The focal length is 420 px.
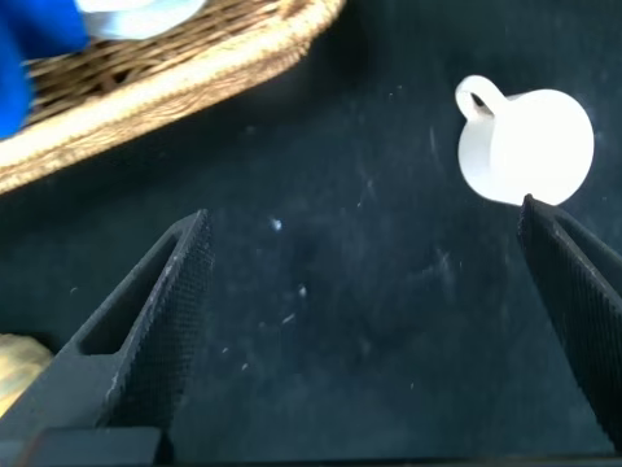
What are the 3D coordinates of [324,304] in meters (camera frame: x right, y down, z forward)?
(0.008, 0.038, 0.224)

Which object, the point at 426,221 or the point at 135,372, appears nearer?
the point at 135,372

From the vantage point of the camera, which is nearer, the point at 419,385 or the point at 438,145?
the point at 438,145

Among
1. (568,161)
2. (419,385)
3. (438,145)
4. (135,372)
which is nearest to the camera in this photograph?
(135,372)

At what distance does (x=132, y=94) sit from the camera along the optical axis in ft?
0.44

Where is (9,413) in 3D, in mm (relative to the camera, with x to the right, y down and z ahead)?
(-47, 28, 68)

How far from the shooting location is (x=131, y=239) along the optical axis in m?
0.20

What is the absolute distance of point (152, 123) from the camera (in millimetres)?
188

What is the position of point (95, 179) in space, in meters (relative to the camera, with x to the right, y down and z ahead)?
(-0.099, -0.025, 0.197)

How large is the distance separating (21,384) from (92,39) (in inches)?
5.93

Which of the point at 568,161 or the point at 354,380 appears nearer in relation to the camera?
the point at 568,161

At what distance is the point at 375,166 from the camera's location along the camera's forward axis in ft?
0.71

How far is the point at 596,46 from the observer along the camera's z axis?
0.742ft

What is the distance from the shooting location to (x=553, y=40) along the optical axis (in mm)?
221

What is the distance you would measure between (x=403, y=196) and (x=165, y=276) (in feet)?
0.50

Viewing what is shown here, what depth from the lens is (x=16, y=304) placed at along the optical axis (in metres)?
0.20

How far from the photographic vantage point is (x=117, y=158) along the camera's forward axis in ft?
0.65

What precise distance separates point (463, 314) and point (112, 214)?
0.20m

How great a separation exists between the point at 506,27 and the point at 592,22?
2.15 inches

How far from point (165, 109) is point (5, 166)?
0.06 metres

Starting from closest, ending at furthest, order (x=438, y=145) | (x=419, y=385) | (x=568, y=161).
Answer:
(x=568, y=161), (x=438, y=145), (x=419, y=385)

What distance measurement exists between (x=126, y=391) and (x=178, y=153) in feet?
0.48

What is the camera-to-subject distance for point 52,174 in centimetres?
19.4
